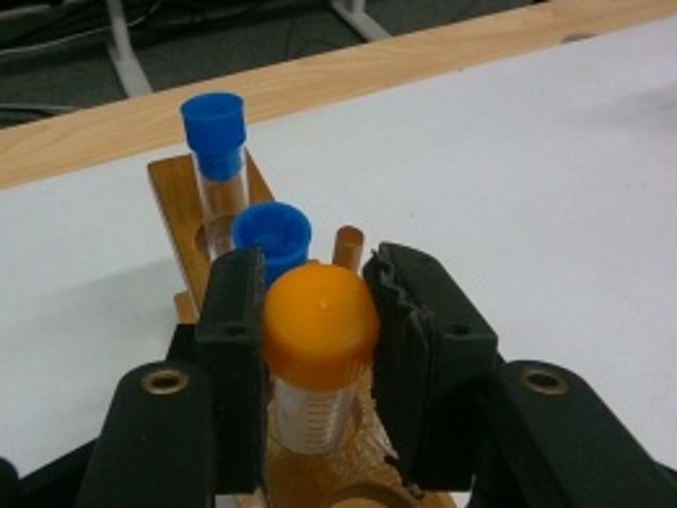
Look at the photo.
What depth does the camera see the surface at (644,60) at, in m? roughly 0.446 m
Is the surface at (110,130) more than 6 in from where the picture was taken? yes
